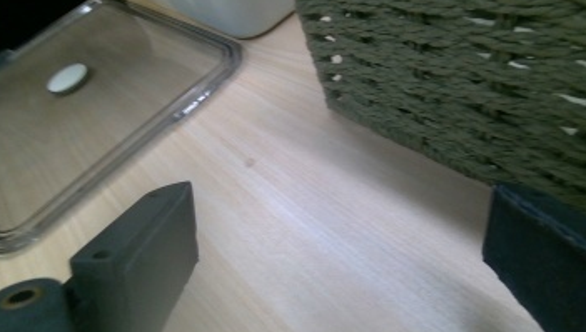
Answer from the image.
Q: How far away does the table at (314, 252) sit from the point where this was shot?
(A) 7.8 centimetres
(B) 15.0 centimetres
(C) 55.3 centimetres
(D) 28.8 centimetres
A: (B) 15.0 centimetres
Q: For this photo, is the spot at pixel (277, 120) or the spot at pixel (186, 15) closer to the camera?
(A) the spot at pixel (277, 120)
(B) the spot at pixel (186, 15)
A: (A) the spot at pixel (277, 120)
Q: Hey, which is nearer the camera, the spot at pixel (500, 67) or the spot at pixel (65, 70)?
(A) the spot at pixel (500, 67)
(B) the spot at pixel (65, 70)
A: (A) the spot at pixel (500, 67)
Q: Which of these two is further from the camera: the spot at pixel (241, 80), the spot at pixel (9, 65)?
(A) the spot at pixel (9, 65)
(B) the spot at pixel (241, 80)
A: (A) the spot at pixel (9, 65)
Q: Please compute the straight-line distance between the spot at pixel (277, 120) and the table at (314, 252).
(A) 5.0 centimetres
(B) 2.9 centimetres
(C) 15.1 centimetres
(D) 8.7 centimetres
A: (D) 8.7 centimetres
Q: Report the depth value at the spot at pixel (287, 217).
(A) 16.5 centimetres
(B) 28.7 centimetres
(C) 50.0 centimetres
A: (A) 16.5 centimetres
